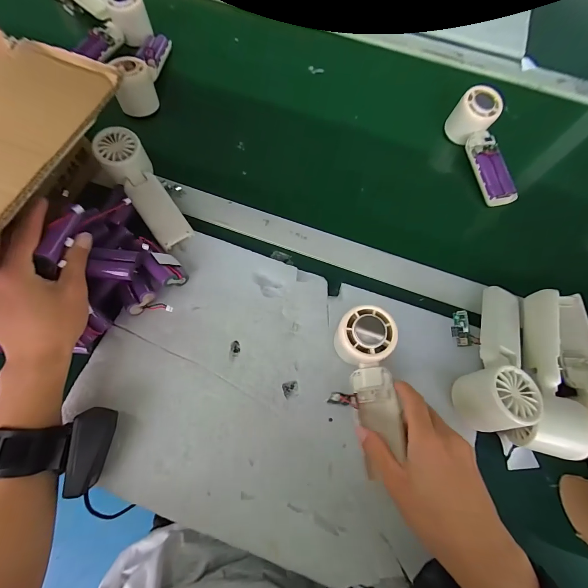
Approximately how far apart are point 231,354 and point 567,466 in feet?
1.20

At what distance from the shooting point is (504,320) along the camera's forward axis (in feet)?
1.13

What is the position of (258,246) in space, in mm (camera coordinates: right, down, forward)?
(-45, -61, 395)

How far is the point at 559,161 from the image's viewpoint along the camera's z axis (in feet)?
1.99

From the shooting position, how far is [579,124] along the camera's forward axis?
544 millimetres

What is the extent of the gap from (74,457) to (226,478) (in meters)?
0.13

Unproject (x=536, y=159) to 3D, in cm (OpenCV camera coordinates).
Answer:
(48.3, -26.8, 61.8)

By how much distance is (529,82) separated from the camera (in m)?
0.52

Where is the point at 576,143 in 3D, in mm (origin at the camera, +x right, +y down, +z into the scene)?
(525, -280, 576)

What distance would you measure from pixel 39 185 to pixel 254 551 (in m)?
0.35

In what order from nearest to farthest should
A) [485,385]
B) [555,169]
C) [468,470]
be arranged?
1. [468,470]
2. [485,385]
3. [555,169]

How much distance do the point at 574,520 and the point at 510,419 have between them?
141 millimetres

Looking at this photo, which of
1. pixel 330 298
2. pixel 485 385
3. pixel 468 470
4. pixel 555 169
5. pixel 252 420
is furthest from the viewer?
pixel 555 169

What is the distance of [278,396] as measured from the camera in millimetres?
329

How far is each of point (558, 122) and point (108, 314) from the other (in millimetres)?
790

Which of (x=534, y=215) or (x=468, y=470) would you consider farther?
(x=534, y=215)

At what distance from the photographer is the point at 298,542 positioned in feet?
0.92

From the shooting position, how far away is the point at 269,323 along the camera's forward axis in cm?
35.5

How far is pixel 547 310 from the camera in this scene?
333 millimetres

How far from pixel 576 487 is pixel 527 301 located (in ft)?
0.62

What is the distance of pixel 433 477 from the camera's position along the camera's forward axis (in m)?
0.24

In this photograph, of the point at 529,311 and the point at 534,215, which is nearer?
the point at 529,311

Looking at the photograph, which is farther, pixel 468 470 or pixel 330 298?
pixel 330 298
